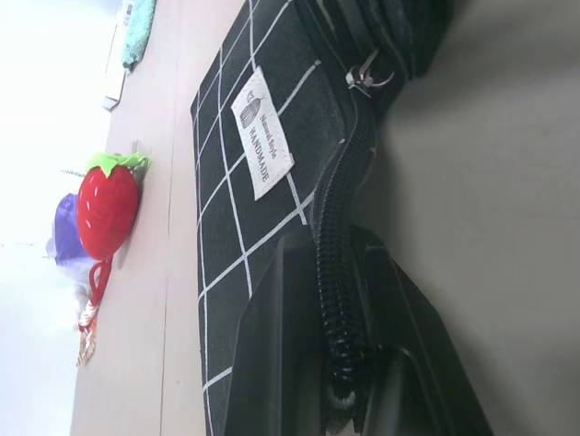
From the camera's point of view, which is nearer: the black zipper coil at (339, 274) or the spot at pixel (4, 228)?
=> black zipper coil at (339, 274)
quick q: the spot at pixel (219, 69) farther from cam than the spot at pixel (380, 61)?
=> yes
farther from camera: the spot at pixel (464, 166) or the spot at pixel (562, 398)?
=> spot at pixel (464, 166)
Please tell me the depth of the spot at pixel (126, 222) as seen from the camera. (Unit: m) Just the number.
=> 0.361
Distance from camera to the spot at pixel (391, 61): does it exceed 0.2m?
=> no
